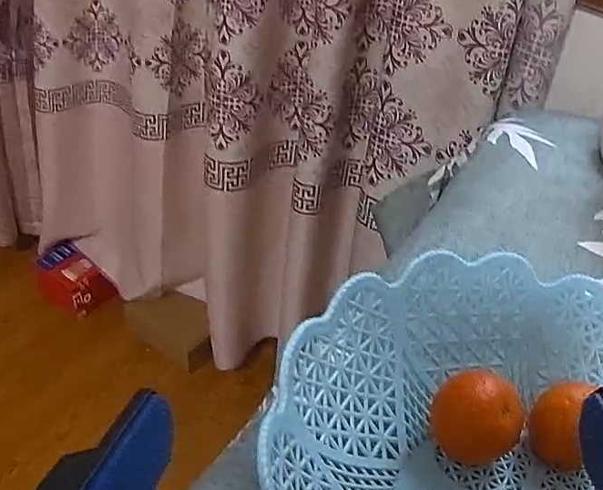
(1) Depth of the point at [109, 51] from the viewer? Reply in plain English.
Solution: In this image, the depth of the point at [109, 51] is roughly 100.2 centimetres.
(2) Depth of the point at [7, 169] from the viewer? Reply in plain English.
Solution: In this image, the depth of the point at [7, 169] is roughly 127.7 centimetres.
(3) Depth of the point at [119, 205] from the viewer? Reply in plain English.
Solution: In this image, the depth of the point at [119, 205] is roughly 115.4 centimetres.
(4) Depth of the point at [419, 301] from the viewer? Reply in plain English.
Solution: In this image, the depth of the point at [419, 301] is roughly 23.6 centimetres.
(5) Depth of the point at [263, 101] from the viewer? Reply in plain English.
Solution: In this image, the depth of the point at [263, 101] is roughly 80.0 centimetres.
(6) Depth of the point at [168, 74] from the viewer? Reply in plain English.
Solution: In this image, the depth of the point at [168, 74] is roughly 91.6 centimetres.
